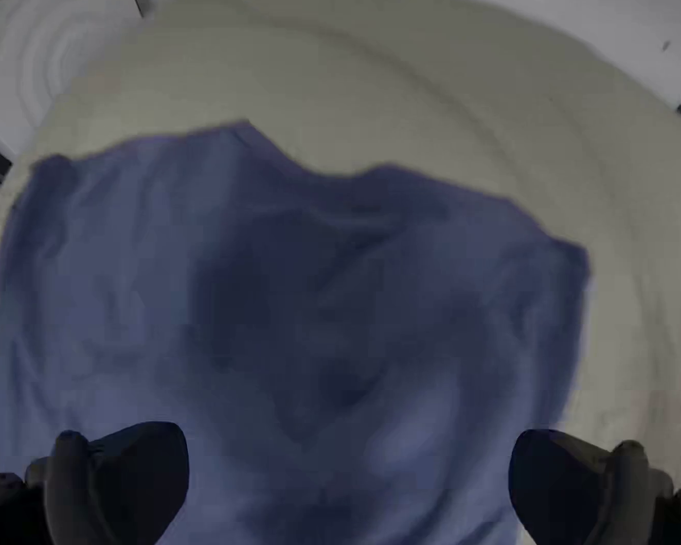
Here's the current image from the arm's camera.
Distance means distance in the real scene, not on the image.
**Straight-line distance, point <481, 124> to point <180, 115>? Round it.**
28cm

**Camera-to-point <481, 124> range? Round it.**
23cm

**From this vantage point, how far off is point <339, 252>? Round it.**
18cm

